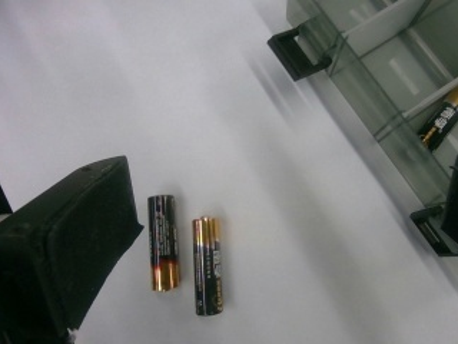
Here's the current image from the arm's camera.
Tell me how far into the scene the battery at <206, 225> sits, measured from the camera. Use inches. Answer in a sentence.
From where the picture was taken, the battery at <206, 225> is about 6.4 inches away.
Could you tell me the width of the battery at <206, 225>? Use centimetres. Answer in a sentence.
A gripper closing on the battery at <206, 225> needs an opening of about 1.3 centimetres.
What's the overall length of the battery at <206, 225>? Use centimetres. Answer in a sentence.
End to end, the battery at <206, 225> spans about 4.8 centimetres.
